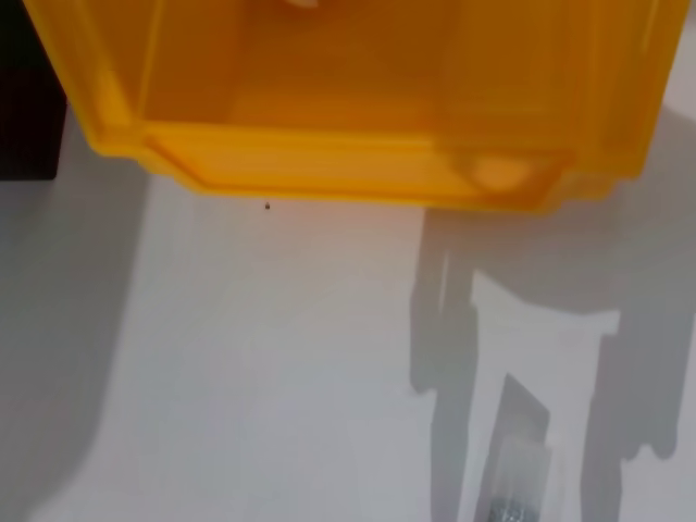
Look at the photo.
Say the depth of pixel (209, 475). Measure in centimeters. 21.5cm.
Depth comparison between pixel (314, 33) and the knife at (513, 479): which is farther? Pixel (314, 33).
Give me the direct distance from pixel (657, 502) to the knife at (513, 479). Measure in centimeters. 4.1cm.
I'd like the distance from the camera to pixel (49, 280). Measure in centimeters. 24.1cm.
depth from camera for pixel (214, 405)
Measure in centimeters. 22.0cm.
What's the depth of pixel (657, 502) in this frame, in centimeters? 19.4cm.
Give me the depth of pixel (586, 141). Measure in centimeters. 16.8cm.
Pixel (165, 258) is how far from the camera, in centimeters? 23.6cm.
